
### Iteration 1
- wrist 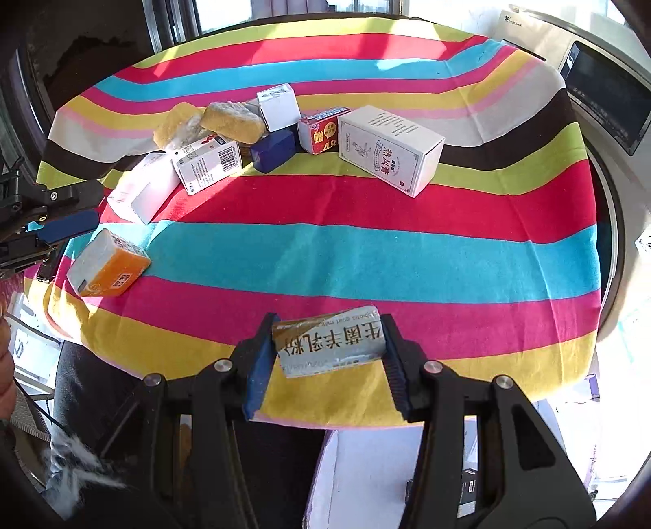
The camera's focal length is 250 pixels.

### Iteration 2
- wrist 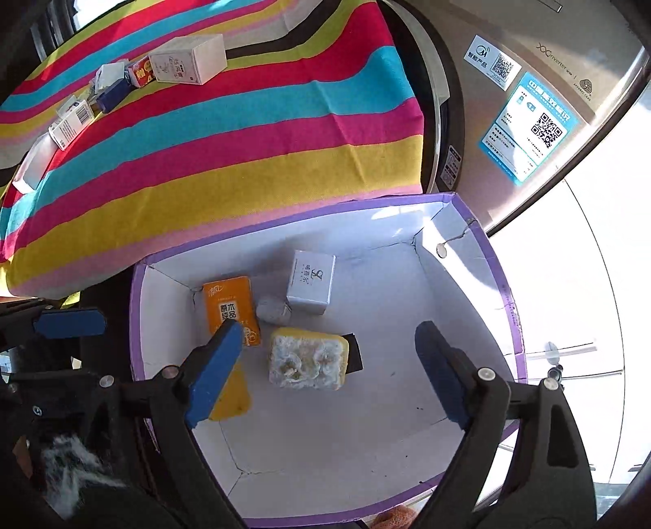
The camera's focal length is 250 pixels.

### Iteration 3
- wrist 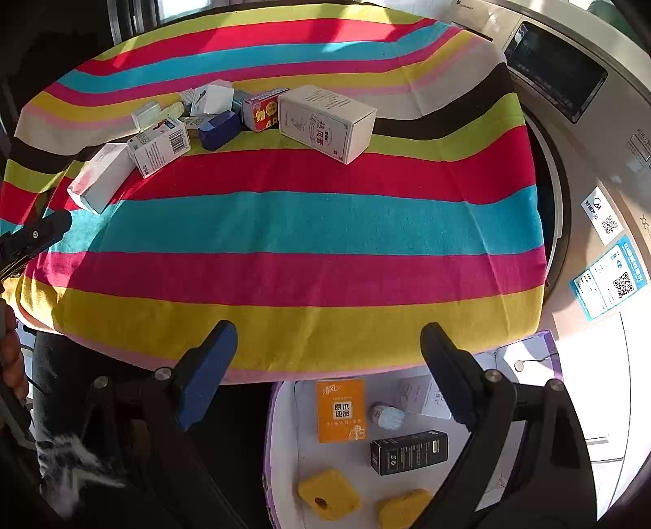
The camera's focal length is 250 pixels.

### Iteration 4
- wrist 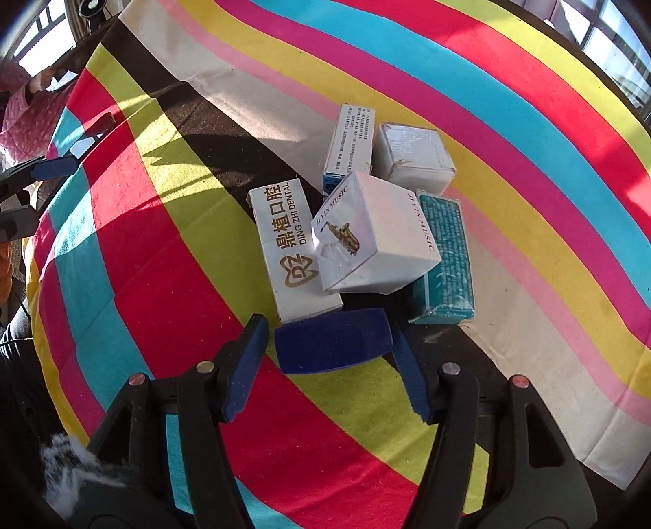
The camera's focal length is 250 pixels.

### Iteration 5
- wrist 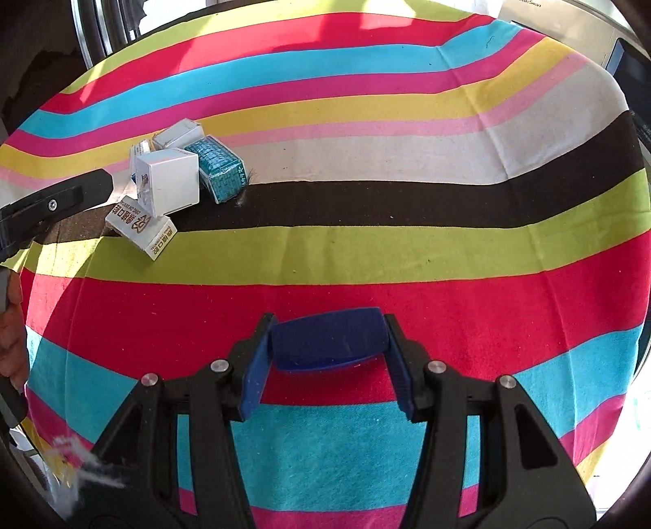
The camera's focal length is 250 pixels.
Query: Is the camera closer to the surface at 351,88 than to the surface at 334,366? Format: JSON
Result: {"result": false}
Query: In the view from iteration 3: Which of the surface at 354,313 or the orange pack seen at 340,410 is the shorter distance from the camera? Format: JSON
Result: {"result": "surface at 354,313"}
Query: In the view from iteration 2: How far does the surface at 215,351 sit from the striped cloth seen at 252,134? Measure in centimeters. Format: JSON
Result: {"result_cm": 16.9}
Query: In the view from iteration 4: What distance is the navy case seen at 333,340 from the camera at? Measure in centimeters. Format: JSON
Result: {"result_cm": 9.7}
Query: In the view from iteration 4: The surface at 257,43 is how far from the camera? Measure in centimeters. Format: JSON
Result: {"result_cm": 23.5}
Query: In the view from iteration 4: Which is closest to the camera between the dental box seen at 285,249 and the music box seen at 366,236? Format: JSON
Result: {"result": "music box"}
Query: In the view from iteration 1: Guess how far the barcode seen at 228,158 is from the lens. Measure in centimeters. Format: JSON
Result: {"result_cm": 23.5}
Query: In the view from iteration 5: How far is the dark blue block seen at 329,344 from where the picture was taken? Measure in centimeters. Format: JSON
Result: {"result_cm": 9.8}
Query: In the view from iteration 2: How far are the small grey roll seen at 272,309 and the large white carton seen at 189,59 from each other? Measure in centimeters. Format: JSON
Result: {"result_cm": 28.5}
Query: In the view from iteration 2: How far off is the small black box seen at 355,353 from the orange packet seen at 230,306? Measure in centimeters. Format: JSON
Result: {"result_cm": 13.3}
